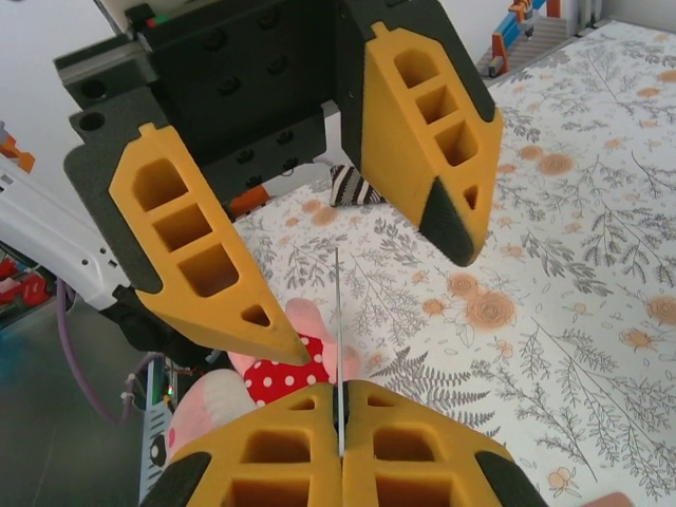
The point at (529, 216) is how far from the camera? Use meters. 0.466 m.
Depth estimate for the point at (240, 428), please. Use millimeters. 70 mm.
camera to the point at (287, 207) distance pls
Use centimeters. 65.8 cm.
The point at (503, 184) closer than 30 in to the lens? Yes.
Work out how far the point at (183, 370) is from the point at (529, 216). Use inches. 17.1 in.
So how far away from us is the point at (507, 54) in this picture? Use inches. 29.3 in.
